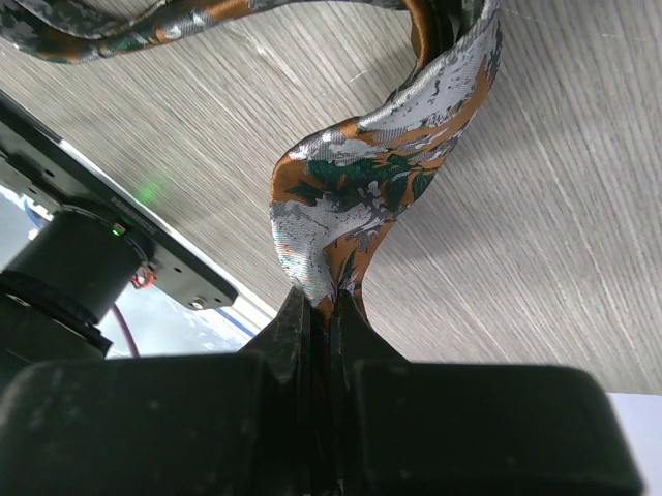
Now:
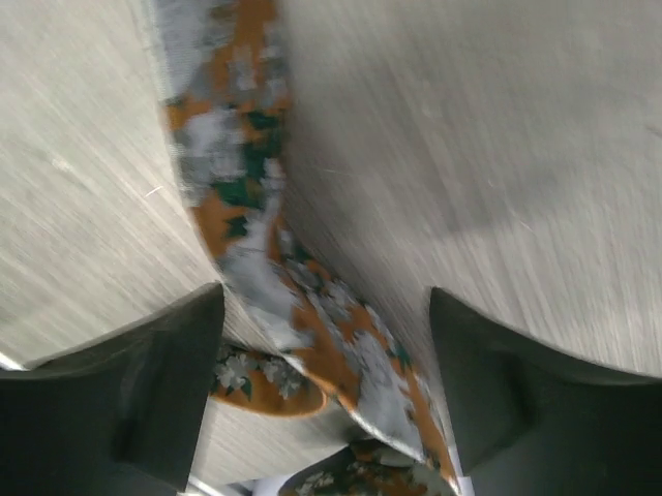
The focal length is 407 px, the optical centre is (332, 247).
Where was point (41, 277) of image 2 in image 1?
[232, 172]
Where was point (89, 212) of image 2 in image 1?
[283, 102]
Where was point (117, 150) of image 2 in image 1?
[322, 23]
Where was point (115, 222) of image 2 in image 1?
[309, 113]
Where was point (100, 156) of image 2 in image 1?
[302, 32]
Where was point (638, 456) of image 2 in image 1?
on the gripper
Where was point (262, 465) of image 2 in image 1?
hidden
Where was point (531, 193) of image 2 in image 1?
out of view
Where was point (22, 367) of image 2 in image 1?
[211, 254]
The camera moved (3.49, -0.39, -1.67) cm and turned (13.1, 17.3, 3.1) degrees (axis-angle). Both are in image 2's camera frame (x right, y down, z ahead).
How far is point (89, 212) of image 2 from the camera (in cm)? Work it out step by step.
Match in image 1: (283, 102)
Lens distortion: small
With the camera's turn undone = (283, 102) rotated by (-13.1, -17.3, -3.1) degrees = (150, 200)
Parallax in x = 150 − 89 = 61 px
Pixels from centre = 150 − 332 = -182 px
Depth = (focal length × move right − pixels from centre × move ahead) ÷ parallax = (407 × 3.49 − (-182) × (-1.67)) ÷ 61 = (1420.43 − 303.94) ÷ 61 = 1116.49 ÷ 61 = 18.3 cm
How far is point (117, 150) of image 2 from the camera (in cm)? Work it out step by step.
Match in image 1: (322, 23)
Lens distortion: small
With the camera's turn undone = (322, 23) rotated by (-13.1, -17.3, -3.1) degrees = (191, 128)
Parallax in x = 191 − 117 = 74 px
Pixels from centre = 191 − 332 = -141 px
Depth = (focal length × move right − pixels from centre × move ahead) ÷ parallax = (407 × 3.49 − (-141) × (-1.67)) ÷ 74 = (1420.43 − 235.47) ÷ 74 = 1184.96 ÷ 74 = 16.0 cm
